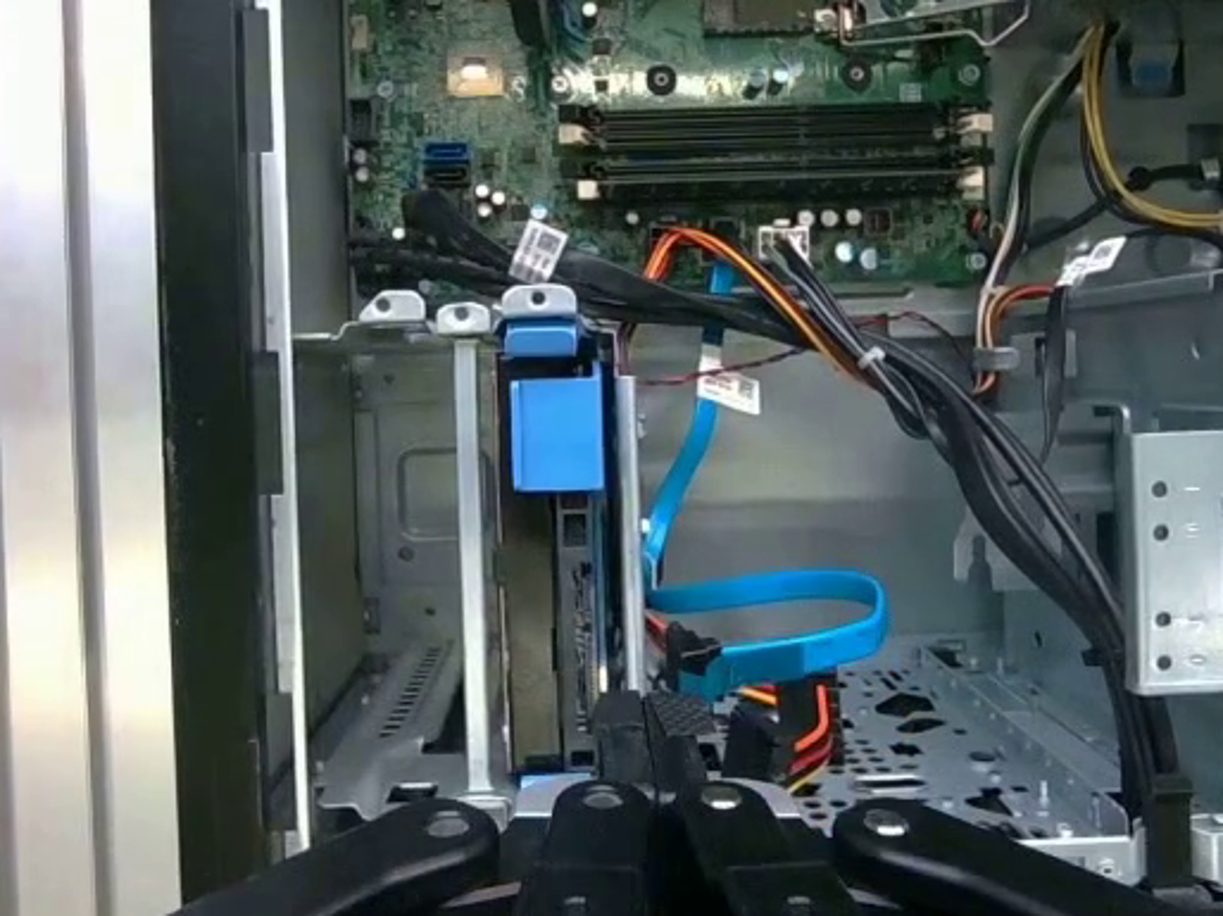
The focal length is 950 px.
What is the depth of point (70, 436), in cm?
37.8
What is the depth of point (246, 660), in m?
0.203
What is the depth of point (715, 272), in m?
0.324
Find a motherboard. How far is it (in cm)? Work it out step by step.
Pixel: (646, 10)
Endpoints: (348, 38), (995, 38)
Apparent size = 995 - 348 = 647 px
Actual size: about 24.1 cm
Depth = focal length * actual size / apparent size = 950 * 24.1 / 647 = 35.4 cm
